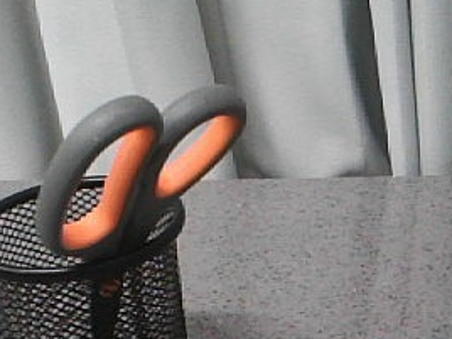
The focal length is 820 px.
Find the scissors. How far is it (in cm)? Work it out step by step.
Location: (145, 179)
Edges: (52, 249), (195, 89)
Size in pixels = √((195 − 52)² + (249 − 89)²) = 215 px
Real size ≈ 7.1 cm
Depth = focal length × real size / size in pixels = 820 × 7.1 / 215 = 27.1 cm
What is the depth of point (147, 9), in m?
0.563
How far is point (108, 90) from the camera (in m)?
0.598
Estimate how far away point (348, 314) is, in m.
0.430
